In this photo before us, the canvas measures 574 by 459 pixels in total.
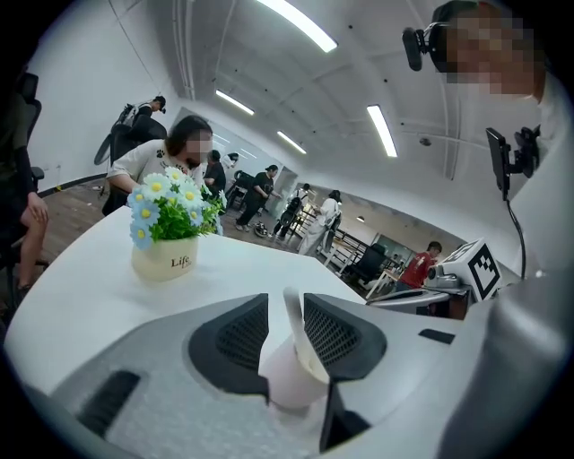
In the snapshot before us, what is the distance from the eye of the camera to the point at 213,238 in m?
0.41

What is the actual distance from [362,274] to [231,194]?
4459 millimetres

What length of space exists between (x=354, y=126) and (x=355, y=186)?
1.73 metres

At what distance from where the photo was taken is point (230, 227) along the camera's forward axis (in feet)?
8.91

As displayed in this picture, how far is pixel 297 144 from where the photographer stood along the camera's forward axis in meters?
4.21

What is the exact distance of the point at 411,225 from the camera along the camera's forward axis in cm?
362.7

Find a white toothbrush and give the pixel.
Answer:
(295,318)

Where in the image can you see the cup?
(289, 381)

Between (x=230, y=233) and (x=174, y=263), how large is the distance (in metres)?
2.42

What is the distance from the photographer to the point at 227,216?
10.531 ft

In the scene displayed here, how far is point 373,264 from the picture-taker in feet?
9.07

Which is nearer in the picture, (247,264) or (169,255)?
(169,255)

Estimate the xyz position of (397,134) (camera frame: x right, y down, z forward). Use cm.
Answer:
(256.6, -220.9, 223.0)

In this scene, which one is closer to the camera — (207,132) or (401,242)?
(207,132)

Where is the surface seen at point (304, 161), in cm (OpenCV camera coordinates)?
(75.9, -295.4, 556.4)

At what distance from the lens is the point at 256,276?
35.0 cm

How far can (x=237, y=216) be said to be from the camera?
3.64 m

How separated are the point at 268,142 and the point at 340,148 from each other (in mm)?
2698
